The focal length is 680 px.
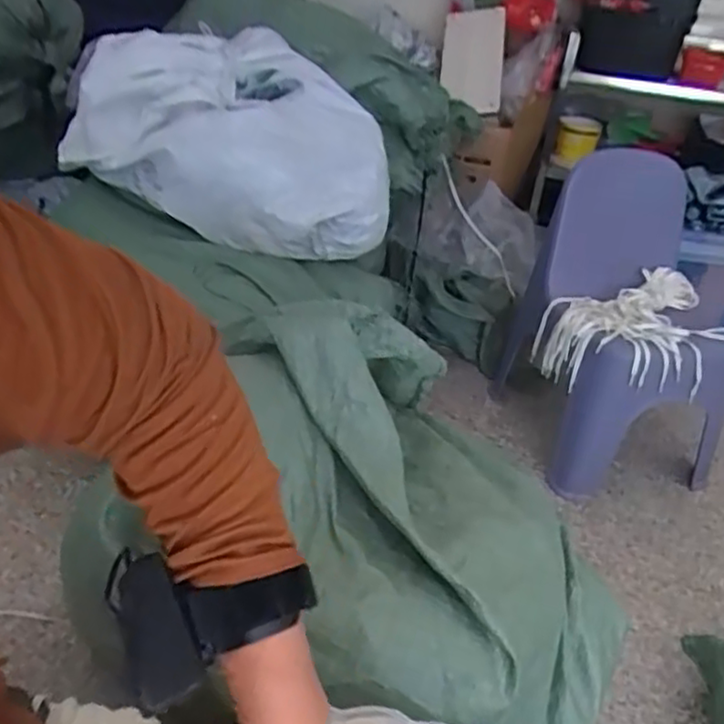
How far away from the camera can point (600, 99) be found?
1.924 meters

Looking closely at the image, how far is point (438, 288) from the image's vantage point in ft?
5.673

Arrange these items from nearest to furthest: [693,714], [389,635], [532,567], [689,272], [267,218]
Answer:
[389,635] → [532,567] → [693,714] → [267,218] → [689,272]

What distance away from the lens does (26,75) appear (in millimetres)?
1599

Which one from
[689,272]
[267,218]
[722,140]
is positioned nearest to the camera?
[267,218]

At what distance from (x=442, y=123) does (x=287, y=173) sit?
0.545m

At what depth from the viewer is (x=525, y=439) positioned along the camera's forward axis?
1452 mm

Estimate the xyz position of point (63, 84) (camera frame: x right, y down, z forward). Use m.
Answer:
(-0.707, -0.657, 1.612)

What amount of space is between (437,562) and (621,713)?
562 mm

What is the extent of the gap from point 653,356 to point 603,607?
55.7 cm

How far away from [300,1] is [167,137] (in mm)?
732

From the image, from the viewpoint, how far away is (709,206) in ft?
4.828

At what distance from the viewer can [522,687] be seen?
617 millimetres

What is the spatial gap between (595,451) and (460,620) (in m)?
0.875

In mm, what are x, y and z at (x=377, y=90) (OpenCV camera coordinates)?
(35, -624, 1566)

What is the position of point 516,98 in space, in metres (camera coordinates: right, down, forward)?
(0.436, -0.742, 1.921)

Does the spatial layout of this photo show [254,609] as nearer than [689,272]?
Yes

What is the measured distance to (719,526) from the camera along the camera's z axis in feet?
4.235

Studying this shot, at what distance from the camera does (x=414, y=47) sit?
1978 mm

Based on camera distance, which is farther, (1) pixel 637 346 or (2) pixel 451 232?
(2) pixel 451 232

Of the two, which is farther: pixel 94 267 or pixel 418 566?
pixel 418 566

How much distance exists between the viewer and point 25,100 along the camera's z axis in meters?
1.627

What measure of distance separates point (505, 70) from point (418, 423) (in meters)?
1.545
